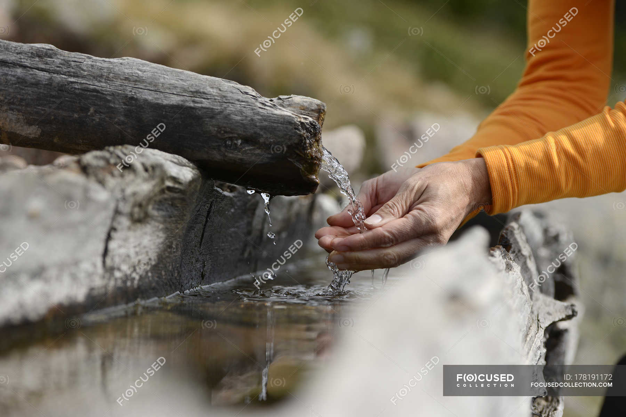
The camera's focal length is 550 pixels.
From the lens, the orange sleeve cuff at (499, 179) is about 61.6 cm away.
The spot at pixel (601, 328) is at a depth of 89.5 cm.
From the spot at pixel (601, 328) to the orange sleeve cuff at (499, 179) it is 44.5 cm.
Seen from the camera, of the spot at pixel (198, 281) and the spot at pixel (123, 199) the further one is the spot at pixel (198, 281).
